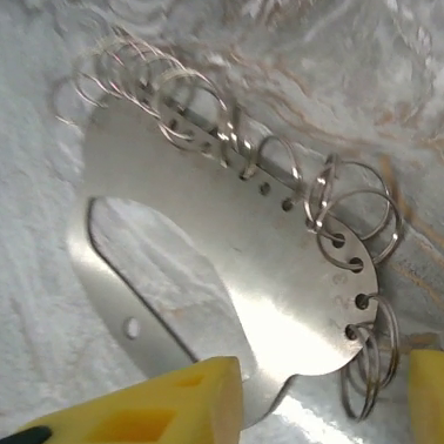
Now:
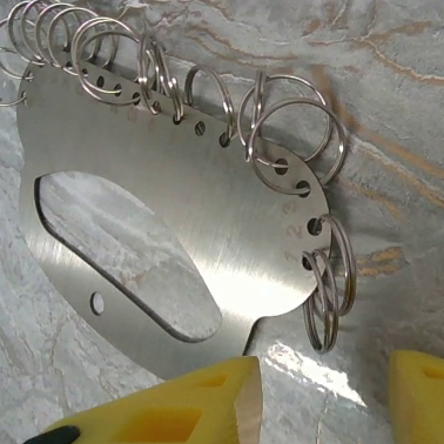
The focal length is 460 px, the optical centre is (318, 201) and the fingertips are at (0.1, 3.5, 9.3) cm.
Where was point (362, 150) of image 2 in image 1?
[414, 240]
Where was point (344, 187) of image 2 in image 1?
[393, 269]
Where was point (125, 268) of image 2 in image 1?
[165, 299]
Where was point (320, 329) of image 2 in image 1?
[353, 397]
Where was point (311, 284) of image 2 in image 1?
[350, 353]
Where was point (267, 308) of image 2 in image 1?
[302, 367]
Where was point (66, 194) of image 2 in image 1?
[118, 218]
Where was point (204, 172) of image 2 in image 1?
[262, 229]
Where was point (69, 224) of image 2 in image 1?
[116, 247]
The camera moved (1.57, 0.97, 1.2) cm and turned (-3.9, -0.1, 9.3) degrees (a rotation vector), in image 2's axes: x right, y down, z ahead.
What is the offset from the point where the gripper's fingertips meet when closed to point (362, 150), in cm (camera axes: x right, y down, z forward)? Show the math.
In image 1: (414, 240)
Lens distortion: small
Corrected for the turn = (414, 240) rotated by (3.9, 0.1, -9.3) degrees = (417, 193)
Parallax in x = 417 - 362 = 55 px
Pixels from centre = 417 - 318 = 99 px
Depth = (focal length * move right - pixels from centre * move ahead) / parallax = (460 * 1.57 - 99 * 1.2) / 55 = (722.2 - 118.8) / 55 = 603.4 / 55 = 11.0 cm
Right of the camera = (x - centre x) * depth / focal length = (362 - 318) * 11.0 / 460 = 1.1 cm
Down from the camera = (y - centre y) * depth / focal length = (150 - 201) * 11.0 / 460 = -1.2 cm
Offset = (right, down, depth) - fingertips = (1.1, -1.2, 11.0) - (0.1, 3.5, 9.3) = (1.0, -4.7, 1.7) cm
Between the fingers? no
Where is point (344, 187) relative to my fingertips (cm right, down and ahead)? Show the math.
In image 1: (393, 269)
Lens distortion: small
Corrected for the turn = (393, 269) rotated by (3.9, 0.1, -9.3) degrees = (401, 224)
Parallax in x = 401 - 344 = 57 px
Pixels from centre = 401 - 318 = 83 px
Depth = (focal length * move right - pixels from centre * move ahead) / parallax = (460 * 1.57 - 83 * 1.2) / 57 = (722.2 - 99.6) / 57 = 622.6 / 57 = 10.9 cm
Right of the camera = (x - centre x) * depth / focal length = (344 - 318) * 10.9 / 460 = 0.6 cm
Down from the camera = (y - centre y) * depth / focal length = (187 - 201) * 10.9 / 460 = -0.3 cm
Offset = (right, down, depth) - fingertips = (0.6, -0.3, 10.9) - (0.1, 3.5, 9.3) = (0.5, -3.8, 1.6) cm
Between the fingers? no
